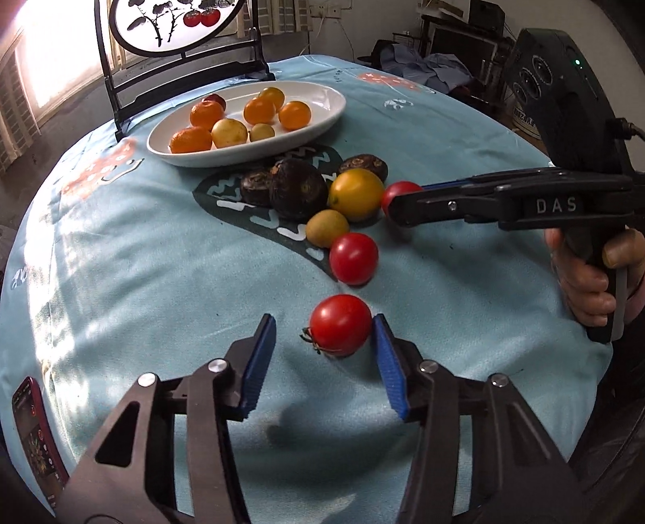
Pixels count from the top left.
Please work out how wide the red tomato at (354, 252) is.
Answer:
About 2.8 cm
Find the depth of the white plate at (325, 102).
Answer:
About 29.9 cm
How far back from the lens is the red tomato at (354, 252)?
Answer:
About 13.5 cm
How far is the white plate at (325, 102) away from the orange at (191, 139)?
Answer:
About 19.3 cm
